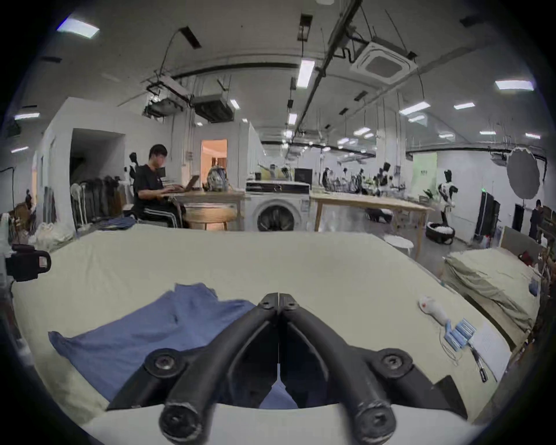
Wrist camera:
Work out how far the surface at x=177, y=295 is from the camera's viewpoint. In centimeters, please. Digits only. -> 38.9
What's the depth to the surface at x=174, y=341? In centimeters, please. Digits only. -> 25.4
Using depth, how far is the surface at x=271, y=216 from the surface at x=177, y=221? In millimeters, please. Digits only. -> 1023
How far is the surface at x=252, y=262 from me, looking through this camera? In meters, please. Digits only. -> 0.644
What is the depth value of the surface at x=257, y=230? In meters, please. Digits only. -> 1.558
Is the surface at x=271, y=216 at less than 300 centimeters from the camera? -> Yes
